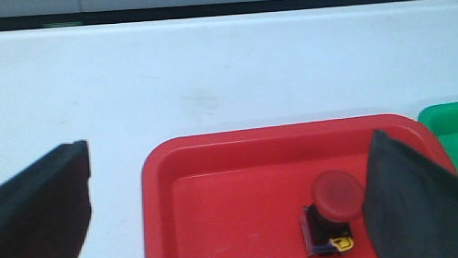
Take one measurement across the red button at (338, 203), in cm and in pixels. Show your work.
True size ≈ 3.5 cm
Endpoints: (338, 170), (338, 222)
Apparent size = 222 − 170 = 52 px
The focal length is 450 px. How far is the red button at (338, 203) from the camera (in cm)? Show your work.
Depth = focal length × true size ÷ apparent size = 450 × 3.5 ÷ 52 = 30.3 cm
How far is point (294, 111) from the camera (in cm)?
45.5
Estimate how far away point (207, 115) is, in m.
0.447
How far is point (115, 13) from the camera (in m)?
0.530
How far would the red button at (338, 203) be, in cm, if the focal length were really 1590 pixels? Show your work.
Depth = focal length × true size ÷ apparent size = 1590 × 3.5 ÷ 52 = 107.0 cm
